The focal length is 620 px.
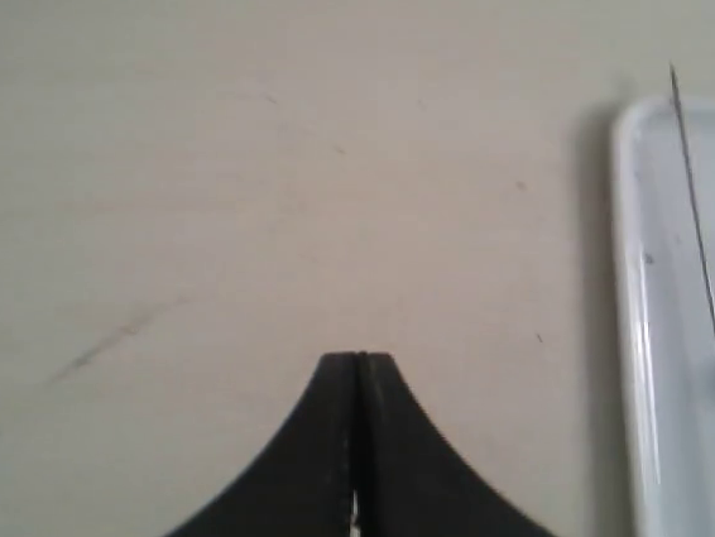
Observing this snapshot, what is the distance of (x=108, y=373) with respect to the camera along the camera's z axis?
0.276 metres

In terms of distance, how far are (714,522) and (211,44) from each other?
332 mm

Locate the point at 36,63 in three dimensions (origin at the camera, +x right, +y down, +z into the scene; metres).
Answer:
(-0.156, -0.099, 0.299)

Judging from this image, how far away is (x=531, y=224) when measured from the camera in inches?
12.37

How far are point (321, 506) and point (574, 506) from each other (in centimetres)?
25.6

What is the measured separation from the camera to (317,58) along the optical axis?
1.043ft

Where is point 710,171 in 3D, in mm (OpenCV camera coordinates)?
(187, -52, 331)

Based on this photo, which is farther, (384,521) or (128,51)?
(128,51)

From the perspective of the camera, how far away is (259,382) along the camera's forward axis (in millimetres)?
283

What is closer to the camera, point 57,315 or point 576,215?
point 57,315

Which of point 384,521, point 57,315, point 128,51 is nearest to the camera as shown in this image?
point 384,521

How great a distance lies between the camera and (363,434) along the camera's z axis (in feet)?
0.317

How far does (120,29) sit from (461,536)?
31.1cm

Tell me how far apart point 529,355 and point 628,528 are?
0.285 ft

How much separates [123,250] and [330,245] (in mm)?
95

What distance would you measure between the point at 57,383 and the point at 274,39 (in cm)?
19.4

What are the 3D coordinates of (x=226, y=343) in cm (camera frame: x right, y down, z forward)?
(-5.9, 3.4, 28.4)

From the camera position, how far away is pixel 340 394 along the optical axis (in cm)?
9.8

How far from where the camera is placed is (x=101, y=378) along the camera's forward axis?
0.275 m

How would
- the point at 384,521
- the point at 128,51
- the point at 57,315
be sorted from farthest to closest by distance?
the point at 128,51 → the point at 57,315 → the point at 384,521

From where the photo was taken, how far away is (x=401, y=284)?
0.984 feet

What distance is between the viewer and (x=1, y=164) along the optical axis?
28.7 cm

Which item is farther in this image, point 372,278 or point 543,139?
point 543,139
